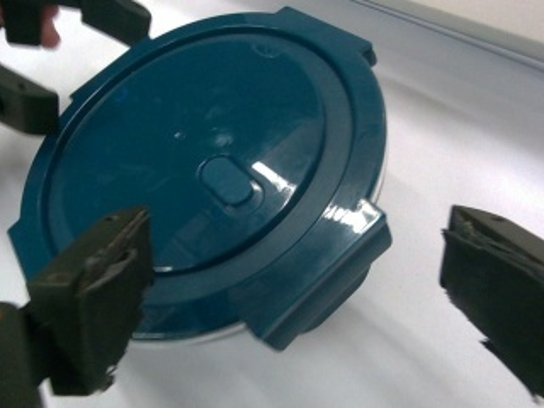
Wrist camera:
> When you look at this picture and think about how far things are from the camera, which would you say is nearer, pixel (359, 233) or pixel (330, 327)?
pixel (359, 233)
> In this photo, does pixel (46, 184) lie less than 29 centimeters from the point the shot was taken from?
Yes.
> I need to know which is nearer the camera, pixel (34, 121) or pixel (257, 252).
pixel (257, 252)
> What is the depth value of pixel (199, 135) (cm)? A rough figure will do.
14
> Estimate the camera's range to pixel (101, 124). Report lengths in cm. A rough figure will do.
16
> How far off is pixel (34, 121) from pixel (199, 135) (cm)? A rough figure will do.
7
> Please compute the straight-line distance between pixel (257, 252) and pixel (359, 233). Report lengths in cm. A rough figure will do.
3
